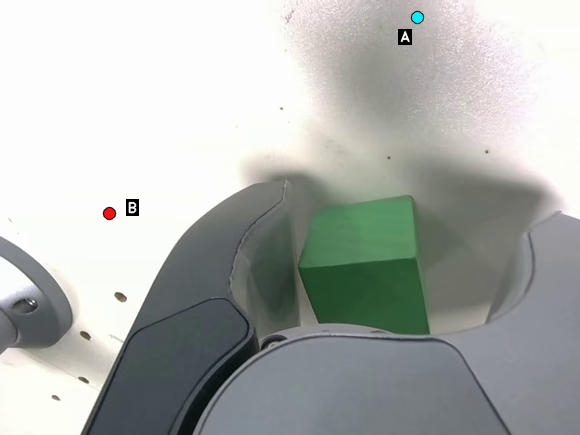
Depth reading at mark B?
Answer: 18.5 cm
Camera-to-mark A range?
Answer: 10.8 cm
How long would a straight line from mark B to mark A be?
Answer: 16.5 cm
